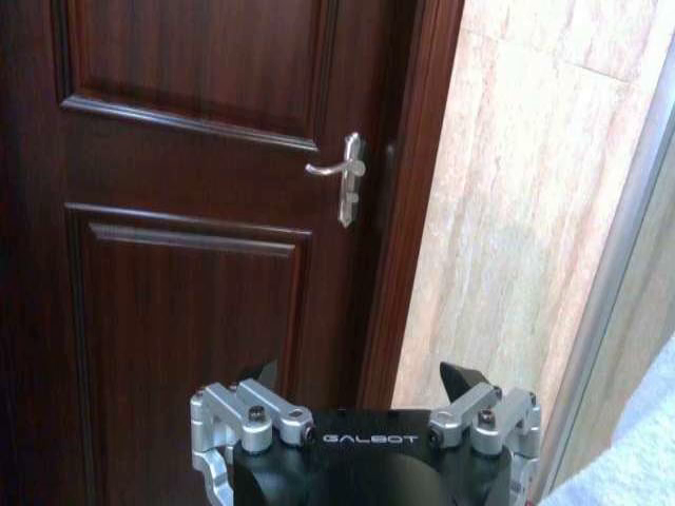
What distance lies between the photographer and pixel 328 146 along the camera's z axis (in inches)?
28.33

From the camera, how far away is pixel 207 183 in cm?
68.2

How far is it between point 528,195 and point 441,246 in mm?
215

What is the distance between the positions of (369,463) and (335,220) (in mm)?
647

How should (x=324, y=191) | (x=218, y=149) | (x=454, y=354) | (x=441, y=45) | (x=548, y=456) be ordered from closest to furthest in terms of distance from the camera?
(x=441, y=45) → (x=218, y=149) → (x=324, y=191) → (x=454, y=354) → (x=548, y=456)

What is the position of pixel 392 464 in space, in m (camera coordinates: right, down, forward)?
(0.018, 0.057, 0.126)

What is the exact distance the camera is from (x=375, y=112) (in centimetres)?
72.4

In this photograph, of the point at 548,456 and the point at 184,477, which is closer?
the point at 184,477

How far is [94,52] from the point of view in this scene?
22.98 inches

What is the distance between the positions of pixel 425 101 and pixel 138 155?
0.54 meters

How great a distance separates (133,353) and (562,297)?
1.00m

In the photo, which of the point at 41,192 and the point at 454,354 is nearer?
the point at 41,192

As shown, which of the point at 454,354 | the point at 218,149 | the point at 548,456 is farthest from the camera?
the point at 548,456

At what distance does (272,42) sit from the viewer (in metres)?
0.65

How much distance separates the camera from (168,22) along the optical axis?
0.60 m

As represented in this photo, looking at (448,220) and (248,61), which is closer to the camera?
(248,61)

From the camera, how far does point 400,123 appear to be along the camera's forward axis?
656 mm

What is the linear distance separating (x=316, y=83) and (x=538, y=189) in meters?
0.51

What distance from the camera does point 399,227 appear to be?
674 mm

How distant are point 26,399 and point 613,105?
1.33 m

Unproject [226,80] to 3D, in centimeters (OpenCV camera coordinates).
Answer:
(-21.8, -24.6, 64.4)

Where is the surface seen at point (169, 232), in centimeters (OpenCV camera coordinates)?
(-34.8, -3.5, 68.8)

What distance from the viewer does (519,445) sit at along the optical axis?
0.15 meters
